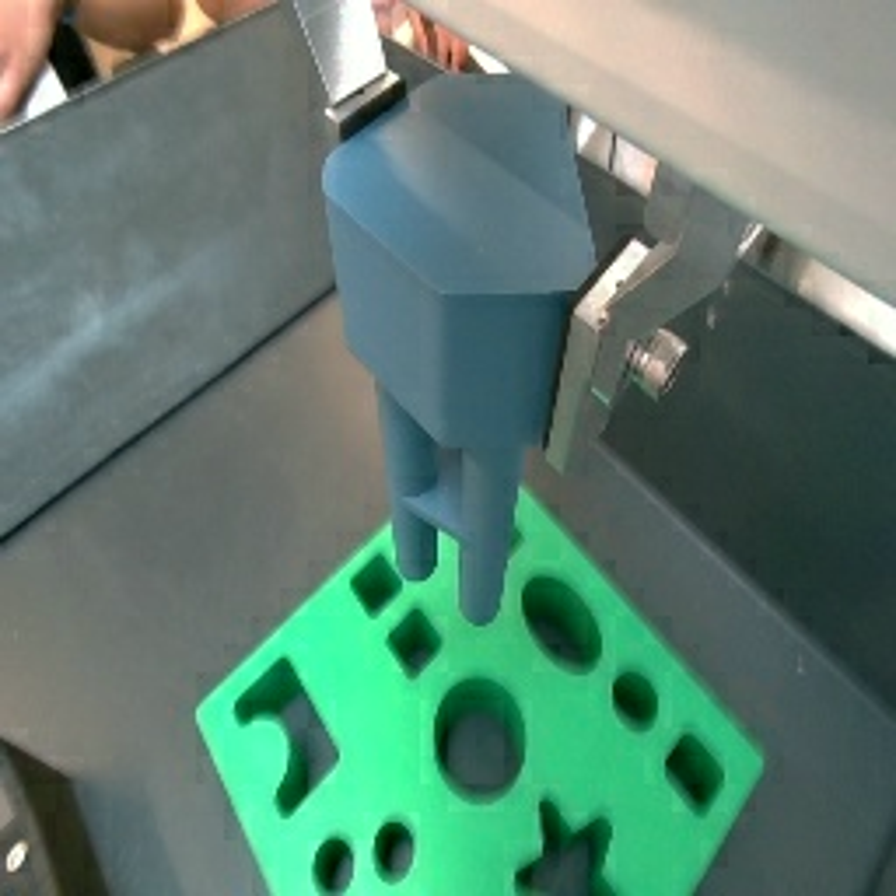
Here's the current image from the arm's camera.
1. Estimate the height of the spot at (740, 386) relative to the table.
109 millimetres
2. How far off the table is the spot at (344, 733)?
49 millimetres
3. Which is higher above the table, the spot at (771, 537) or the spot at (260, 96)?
The spot at (260, 96)
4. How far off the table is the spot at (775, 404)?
113 millimetres
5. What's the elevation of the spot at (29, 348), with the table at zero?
84 millimetres
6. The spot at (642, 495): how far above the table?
0 millimetres
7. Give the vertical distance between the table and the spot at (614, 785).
49 millimetres
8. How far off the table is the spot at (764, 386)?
118 millimetres
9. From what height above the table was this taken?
366 millimetres
